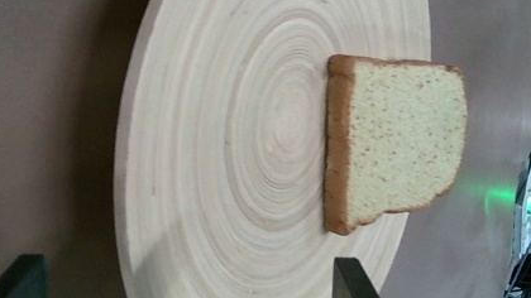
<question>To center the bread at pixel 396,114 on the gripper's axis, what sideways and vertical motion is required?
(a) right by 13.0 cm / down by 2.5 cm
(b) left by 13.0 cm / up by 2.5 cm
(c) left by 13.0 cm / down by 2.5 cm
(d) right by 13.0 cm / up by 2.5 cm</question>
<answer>(d) right by 13.0 cm / up by 2.5 cm</answer>
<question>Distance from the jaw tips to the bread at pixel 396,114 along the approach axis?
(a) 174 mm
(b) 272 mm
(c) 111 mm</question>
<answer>(a) 174 mm</answer>
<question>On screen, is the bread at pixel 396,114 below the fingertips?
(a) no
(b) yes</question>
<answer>(a) no</answer>
